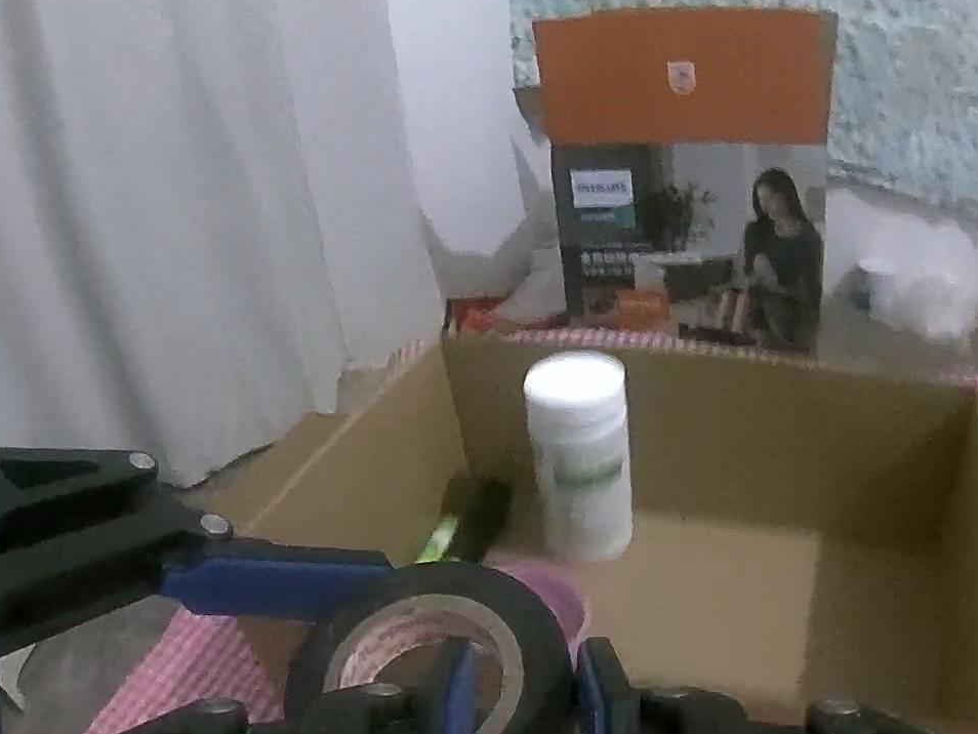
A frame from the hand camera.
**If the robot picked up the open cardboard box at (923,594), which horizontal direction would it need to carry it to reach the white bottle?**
Left

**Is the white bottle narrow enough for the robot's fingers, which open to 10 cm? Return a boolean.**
True

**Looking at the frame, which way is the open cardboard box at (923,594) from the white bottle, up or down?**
Down

